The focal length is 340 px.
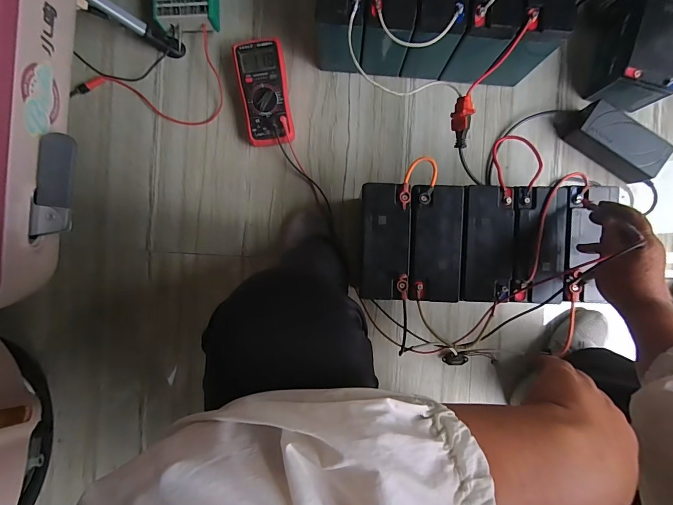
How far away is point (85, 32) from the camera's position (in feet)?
2.269

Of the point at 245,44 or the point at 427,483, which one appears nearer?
the point at 427,483

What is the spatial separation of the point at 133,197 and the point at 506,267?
70.3 cm

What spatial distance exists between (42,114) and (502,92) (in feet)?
2.548

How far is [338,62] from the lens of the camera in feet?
2.152

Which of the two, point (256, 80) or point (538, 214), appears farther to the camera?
point (256, 80)

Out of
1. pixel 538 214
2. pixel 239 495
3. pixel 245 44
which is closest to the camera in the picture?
pixel 239 495

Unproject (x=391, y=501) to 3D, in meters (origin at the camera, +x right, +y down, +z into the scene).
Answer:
(0.022, 0.099, 0.135)

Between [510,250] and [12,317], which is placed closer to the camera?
[510,250]

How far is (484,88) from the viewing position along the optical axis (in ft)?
2.233

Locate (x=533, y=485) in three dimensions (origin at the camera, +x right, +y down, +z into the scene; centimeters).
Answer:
(9.7, 11.5, 16.8)

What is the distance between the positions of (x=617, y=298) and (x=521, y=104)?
458 millimetres

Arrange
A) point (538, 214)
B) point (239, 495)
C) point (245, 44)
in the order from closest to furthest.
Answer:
point (239, 495)
point (538, 214)
point (245, 44)

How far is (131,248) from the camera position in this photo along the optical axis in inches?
27.24

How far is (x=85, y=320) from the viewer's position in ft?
2.293

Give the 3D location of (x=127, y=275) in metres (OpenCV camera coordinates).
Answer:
(-0.423, 0.046, 0.692)

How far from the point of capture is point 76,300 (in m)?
0.694

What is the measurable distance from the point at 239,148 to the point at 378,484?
66.6 centimetres

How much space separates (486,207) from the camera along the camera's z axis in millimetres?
512

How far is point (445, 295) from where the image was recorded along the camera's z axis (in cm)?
51.6

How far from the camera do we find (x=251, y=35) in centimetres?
70.0

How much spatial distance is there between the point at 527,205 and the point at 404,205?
0.604 ft

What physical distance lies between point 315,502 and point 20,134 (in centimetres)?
54.4
